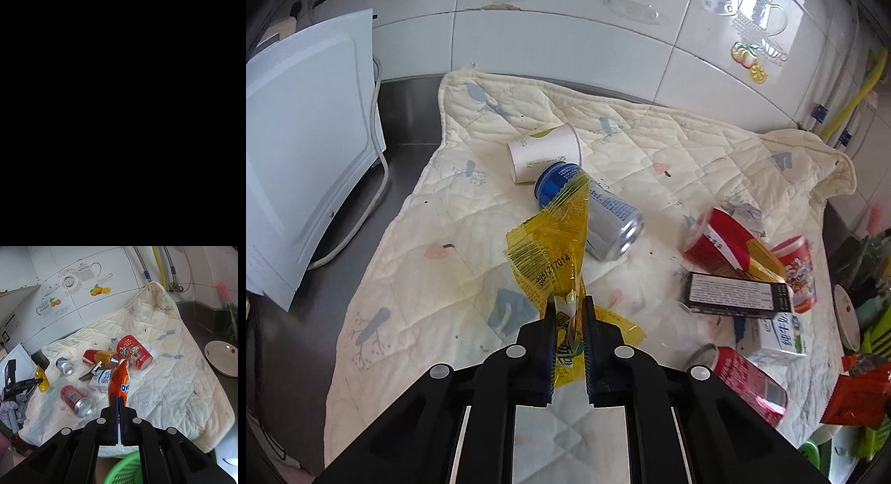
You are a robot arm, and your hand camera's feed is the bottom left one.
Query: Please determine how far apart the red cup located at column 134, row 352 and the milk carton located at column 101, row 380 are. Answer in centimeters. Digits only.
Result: 12.6
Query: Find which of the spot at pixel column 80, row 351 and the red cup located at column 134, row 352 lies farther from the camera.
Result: spot at pixel column 80, row 351
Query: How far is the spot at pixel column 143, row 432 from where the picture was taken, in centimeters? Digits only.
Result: 6.2
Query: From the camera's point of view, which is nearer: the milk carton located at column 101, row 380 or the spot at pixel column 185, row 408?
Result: spot at pixel column 185, row 408
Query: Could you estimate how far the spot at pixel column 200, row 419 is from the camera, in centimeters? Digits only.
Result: 17.9
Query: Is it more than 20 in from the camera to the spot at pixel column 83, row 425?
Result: no
